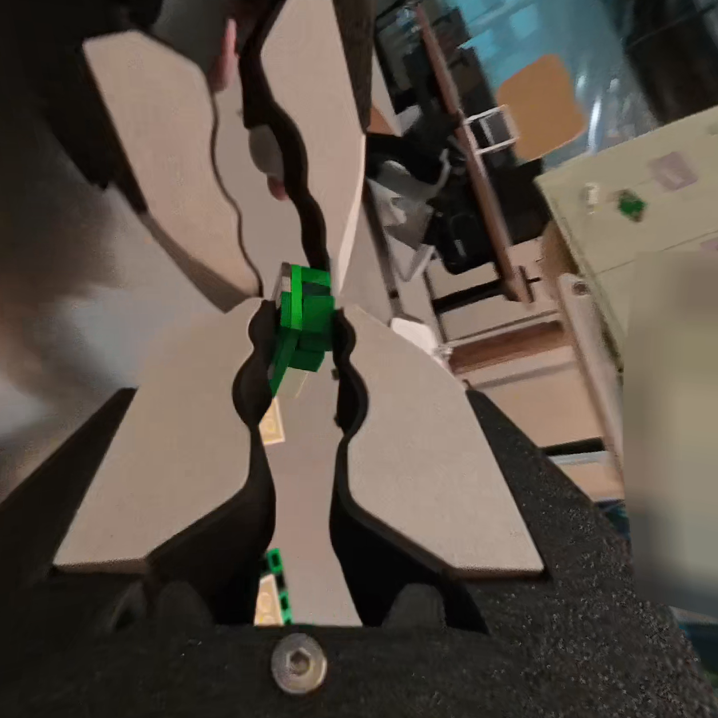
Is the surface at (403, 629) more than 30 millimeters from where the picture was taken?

yes

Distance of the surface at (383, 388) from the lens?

approx. 9.6 centimeters

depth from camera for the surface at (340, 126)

approx. 14.1 centimeters

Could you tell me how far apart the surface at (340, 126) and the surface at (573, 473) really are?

approx. 393.9 centimeters

